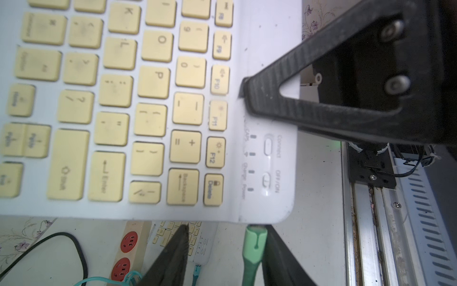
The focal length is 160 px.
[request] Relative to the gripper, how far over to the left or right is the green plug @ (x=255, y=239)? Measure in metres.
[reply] Right: 0.014 metres
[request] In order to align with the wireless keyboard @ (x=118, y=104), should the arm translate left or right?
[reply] Left
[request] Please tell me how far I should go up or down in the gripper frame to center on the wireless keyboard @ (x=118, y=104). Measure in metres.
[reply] Up: 0.069 metres
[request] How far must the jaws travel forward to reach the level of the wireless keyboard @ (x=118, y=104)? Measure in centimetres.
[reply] 1.0 centimetres
